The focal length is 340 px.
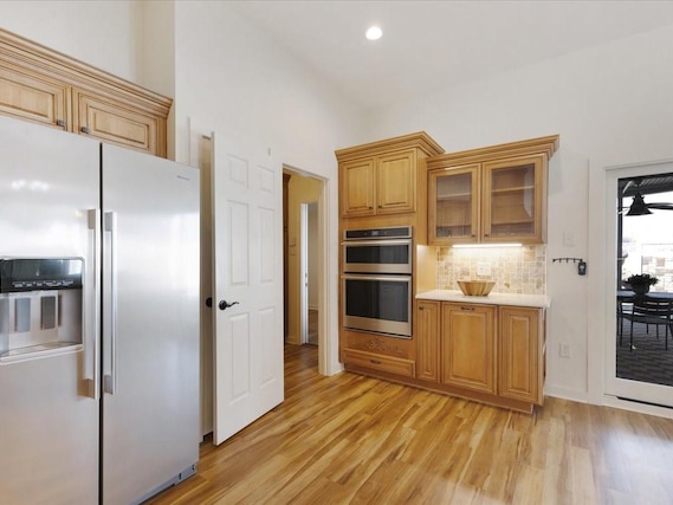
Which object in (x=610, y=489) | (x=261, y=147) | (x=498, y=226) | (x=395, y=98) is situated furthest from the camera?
(x=395, y=98)

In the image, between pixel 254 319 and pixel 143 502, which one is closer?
pixel 143 502

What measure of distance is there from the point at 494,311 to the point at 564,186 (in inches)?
52.8

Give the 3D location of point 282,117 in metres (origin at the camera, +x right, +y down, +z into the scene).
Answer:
(-0.49, -1.21, 3.04)

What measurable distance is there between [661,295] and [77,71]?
4462mm

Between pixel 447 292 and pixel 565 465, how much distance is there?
1.65 metres

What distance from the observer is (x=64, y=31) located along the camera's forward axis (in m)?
1.96

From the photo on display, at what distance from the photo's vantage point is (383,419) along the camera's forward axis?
8.75 feet

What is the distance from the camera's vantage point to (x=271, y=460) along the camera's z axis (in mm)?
2083

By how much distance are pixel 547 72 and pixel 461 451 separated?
333cm

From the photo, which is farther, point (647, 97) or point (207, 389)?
point (647, 97)

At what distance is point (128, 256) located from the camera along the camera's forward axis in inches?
64.0

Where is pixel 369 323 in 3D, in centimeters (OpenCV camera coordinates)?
(33, 72, 349)

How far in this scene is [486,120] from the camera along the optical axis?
357 cm

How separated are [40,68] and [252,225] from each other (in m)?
1.42

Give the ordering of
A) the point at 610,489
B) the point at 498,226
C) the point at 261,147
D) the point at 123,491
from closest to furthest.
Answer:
the point at 123,491 → the point at 610,489 → the point at 261,147 → the point at 498,226

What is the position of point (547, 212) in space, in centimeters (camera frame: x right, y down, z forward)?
(187, -36, 313)

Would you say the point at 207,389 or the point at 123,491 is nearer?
the point at 123,491

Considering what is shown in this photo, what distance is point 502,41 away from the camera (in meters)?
3.00

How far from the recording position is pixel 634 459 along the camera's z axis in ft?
7.23

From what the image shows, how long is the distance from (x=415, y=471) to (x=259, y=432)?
1.08m

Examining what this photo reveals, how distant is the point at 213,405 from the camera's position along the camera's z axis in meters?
2.28

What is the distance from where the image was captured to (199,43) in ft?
7.53
